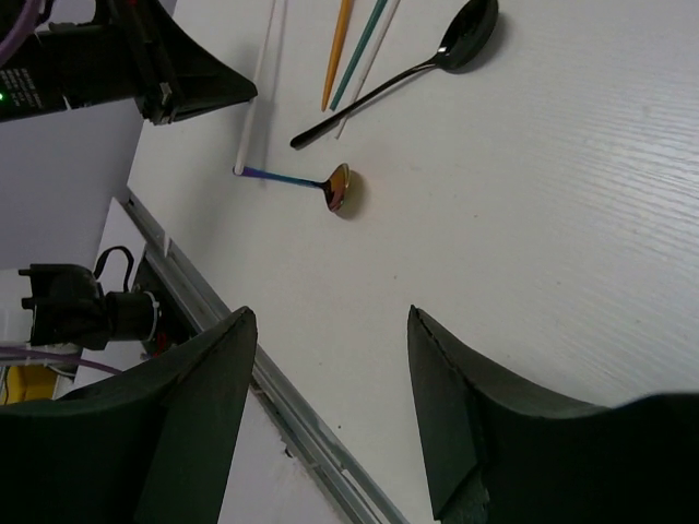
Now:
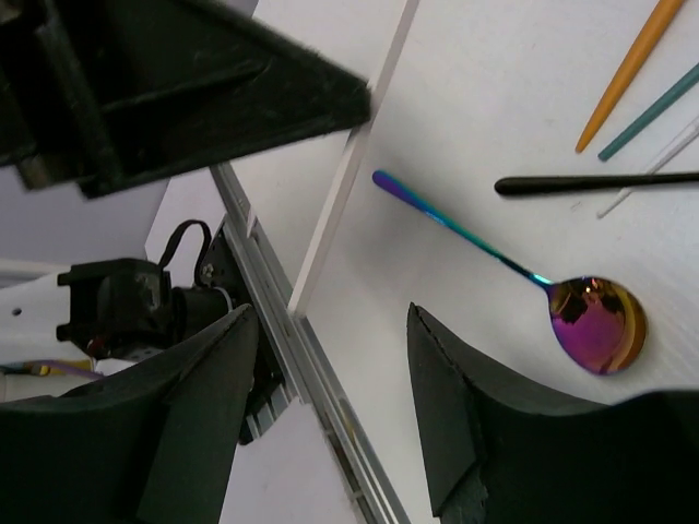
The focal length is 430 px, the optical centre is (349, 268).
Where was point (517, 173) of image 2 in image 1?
[298, 133]
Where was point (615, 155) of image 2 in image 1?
[338, 104]
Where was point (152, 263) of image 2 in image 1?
[89, 271]
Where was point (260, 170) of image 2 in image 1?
[167, 203]
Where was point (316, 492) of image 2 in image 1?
hidden
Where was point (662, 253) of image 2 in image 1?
[362, 142]
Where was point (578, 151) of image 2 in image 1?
[323, 110]
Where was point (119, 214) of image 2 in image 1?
hidden
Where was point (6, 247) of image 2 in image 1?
out of view
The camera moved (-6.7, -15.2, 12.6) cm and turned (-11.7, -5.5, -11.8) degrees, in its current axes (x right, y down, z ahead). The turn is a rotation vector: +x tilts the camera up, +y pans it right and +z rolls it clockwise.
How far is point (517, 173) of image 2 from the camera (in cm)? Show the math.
In image 1: (298, 133)
Lens distortion: small
Corrected for the turn = (298, 133) rotated by (11.7, 5.5, 11.8) degrees = (377, 26)
Disparity in y = 26 - 173 = -147 px
Pixels from centre = 26 - 268 = -242 px
Depth = (focal length × move down - pixels from centre × move ahead) / disparity = (430 × (-15.2) - (-242) × 12.6) / (-147) = (-6536 - (-3049.2)) / (-147) = -3486.8 / (-147) = 23.7 cm
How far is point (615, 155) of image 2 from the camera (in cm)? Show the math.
In image 1: (338, 104)
Lens distortion: small
Corrected for the turn = (338, 104) rotated by (11.7, 5.5, 11.8) degrees = (428, -2)
Disparity in x = 428 - 615 = -187 px
Pixels from centre = 428 - 349 = 79 px
Depth = (focal length × move right - pixels from centre × move ahead) / disparity = (430 × (-6.7) - 79 × 12.6) / (-187) = (-2881 - 995.4) / (-187) = -3876.4 / (-187) = 20.7 cm
